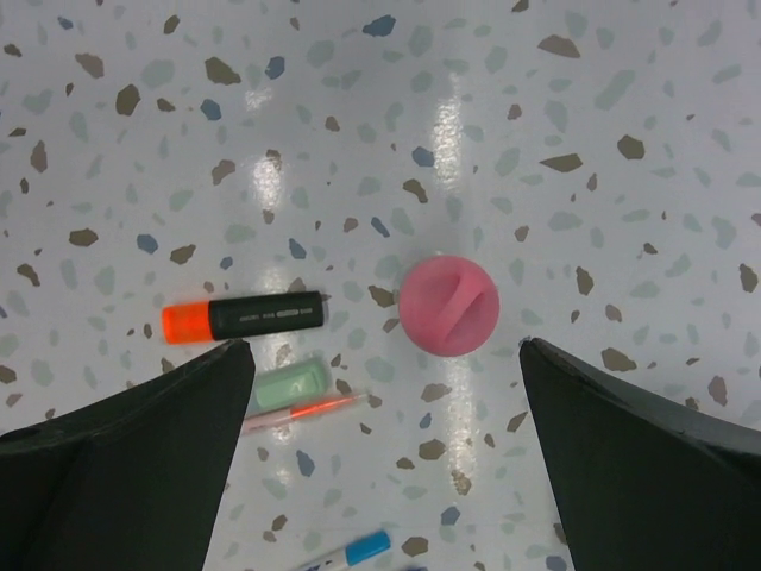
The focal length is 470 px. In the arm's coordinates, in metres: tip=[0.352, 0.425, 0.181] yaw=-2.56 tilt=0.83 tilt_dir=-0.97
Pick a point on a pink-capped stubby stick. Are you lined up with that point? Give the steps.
Pink-capped stubby stick: pixel (446, 305)
Where the gripper would land if it went straight down: (393, 307)
Error right in the image ≈ 0.023 m
Error up in the image ≈ 0.011 m
Image right, in the arm's axes = (cos(yaw), sin(yaw)) = (cos(-2.56), sin(-2.56)) = (-0.836, -0.549)
Image up, in the arm's axes = (-sin(yaw), cos(yaw)) = (0.549, -0.836)
Move = error right × image right + error up × image up = 0.023 × (-0.836, -0.549) + 0.011 × (0.549, -0.836) = (-0.013, -0.022) m
Goal = tip + move = (0.352, 0.425) + (-0.013, -0.022) = (0.339, 0.403) m
Distance to move = √((-0.013)² + (-0.022)²) = 0.026 m
Lined up (within 0.02 m)? 0.026 ≥ 0.02, so no
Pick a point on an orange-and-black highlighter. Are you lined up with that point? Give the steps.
Orange-and-black highlighter: pixel (244, 317)
Where the gripper would land if it went straight down: (393, 307)
Error right in the image ≈ -0.097 m
Error up in the image ≈ -0.006 m
Image right, in the arm's axes = (cos(yaw), sin(yaw)) = (cos(-2.56), sin(-2.56)) = (-0.836, -0.549)
Image up, in the arm's axes = (-sin(yaw), cos(yaw)) = (0.549, -0.836)
Move = error right × image right + error up × image up = -0.097 × (-0.836, -0.549) + (-0.006) × (0.549, -0.836) = (0.078, 0.058) m
Goal = tip + move = (0.352, 0.425) + (0.078, 0.058) = (0.430, 0.483) m
Distance to move = √(0.078² + 0.058²) = 0.097 m
Lined up (within 0.02 m)? 0.097 ≥ 0.02, so no
